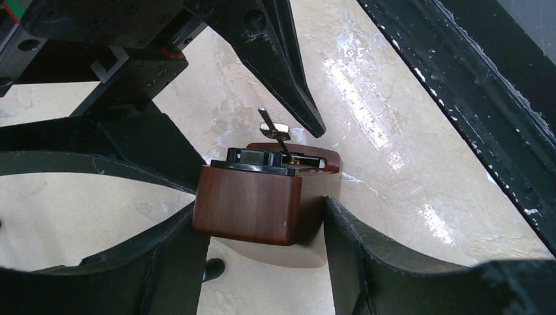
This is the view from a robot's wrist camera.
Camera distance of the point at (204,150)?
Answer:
316 mm
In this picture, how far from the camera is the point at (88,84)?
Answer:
351 mm
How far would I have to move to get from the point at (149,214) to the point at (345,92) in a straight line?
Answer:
255 mm
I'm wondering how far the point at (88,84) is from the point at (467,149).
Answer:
445 mm
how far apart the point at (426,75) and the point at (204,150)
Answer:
254 mm
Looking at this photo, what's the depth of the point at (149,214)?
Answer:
311 mm
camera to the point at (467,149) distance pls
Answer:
282 mm
